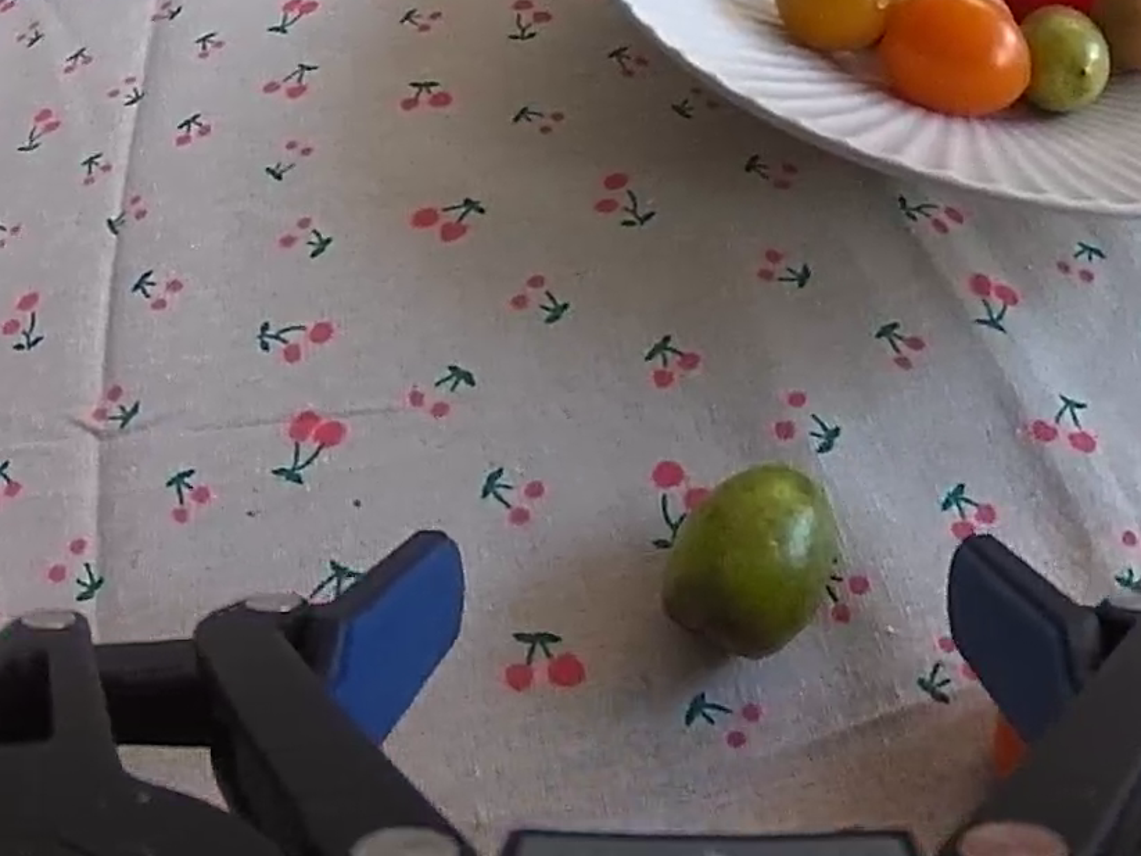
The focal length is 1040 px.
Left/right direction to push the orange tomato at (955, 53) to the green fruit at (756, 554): left.
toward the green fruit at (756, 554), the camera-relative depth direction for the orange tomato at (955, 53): closer
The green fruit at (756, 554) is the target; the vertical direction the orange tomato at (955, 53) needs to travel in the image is down.
